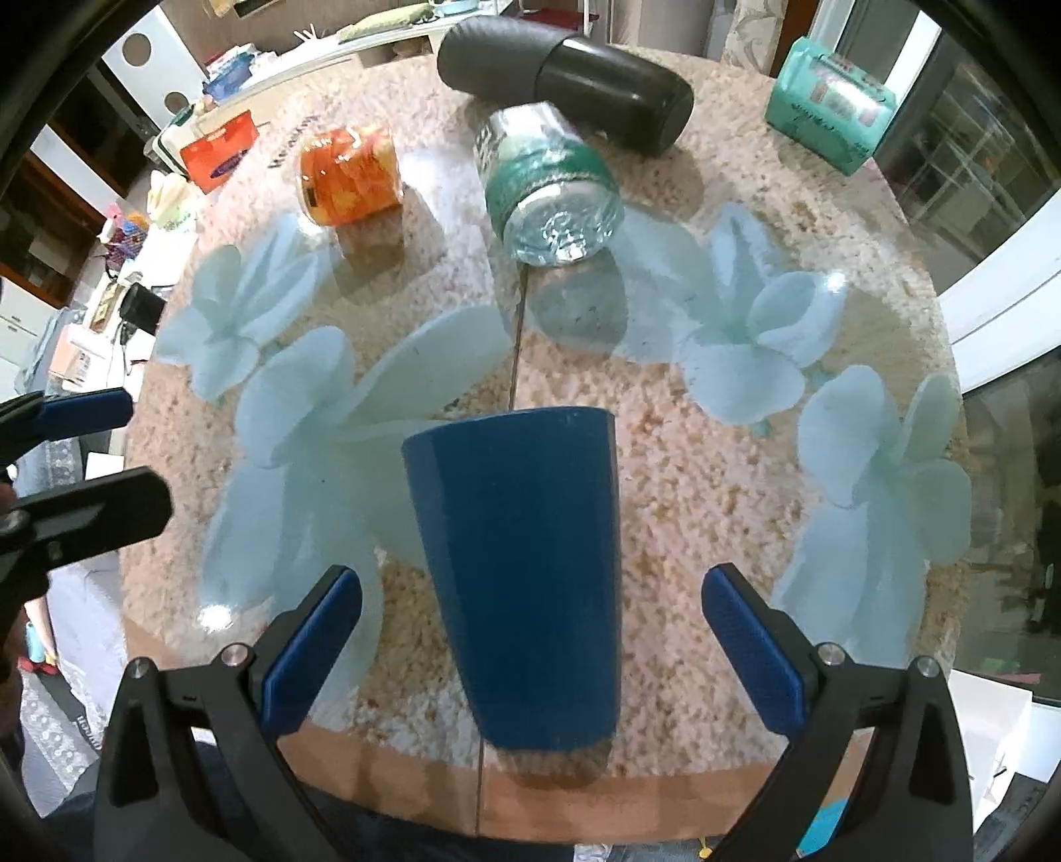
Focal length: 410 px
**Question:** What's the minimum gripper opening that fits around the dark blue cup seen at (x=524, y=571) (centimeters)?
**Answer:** approximately 6.1 centimeters

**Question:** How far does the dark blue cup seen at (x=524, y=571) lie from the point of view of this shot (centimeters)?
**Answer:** approximately 11.2 centimeters

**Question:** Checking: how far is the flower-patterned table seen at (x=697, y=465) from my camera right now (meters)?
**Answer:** approximately 0.181 meters

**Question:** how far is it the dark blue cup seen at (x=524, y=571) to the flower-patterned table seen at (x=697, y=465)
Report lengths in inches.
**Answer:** approximately 4.3 inches

